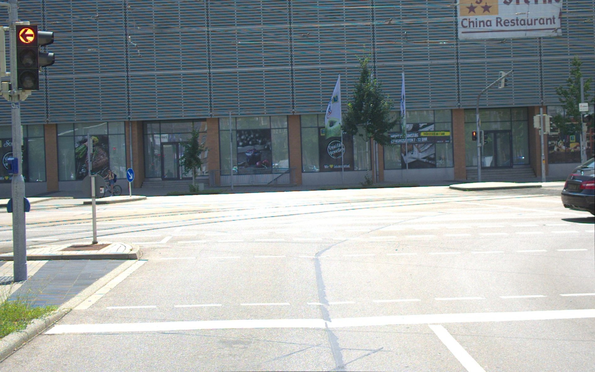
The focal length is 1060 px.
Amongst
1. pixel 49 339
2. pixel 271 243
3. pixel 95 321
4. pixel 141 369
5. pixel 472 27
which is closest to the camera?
pixel 141 369

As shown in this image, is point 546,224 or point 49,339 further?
point 546,224

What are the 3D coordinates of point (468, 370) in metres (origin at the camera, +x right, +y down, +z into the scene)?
(1.25, 1.35, 7.70)

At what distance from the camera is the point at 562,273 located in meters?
14.1

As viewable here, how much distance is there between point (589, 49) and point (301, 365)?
63867mm

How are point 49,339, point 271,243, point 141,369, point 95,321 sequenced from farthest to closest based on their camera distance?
point 271,243, point 95,321, point 49,339, point 141,369

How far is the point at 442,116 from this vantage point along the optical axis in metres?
69.4

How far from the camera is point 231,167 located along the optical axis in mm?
69871

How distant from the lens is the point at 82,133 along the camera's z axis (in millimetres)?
70174

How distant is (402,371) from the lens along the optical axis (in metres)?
7.82

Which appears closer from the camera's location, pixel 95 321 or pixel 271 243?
pixel 95 321

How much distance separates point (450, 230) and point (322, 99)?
4835cm

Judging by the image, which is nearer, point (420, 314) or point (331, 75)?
point (420, 314)

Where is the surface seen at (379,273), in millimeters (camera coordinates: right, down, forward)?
(1110, 1199, 14015)

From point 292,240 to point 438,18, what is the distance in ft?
168

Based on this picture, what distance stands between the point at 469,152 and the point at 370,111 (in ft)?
37.8

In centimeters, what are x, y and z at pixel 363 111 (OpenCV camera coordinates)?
(386, -399, 6019)

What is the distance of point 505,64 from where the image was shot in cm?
6856

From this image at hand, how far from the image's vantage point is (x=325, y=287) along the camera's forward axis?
505 inches

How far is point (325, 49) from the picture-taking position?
68834 millimetres

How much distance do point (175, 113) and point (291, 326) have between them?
197ft

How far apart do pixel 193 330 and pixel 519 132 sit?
209ft

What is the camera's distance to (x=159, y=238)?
20.3 meters
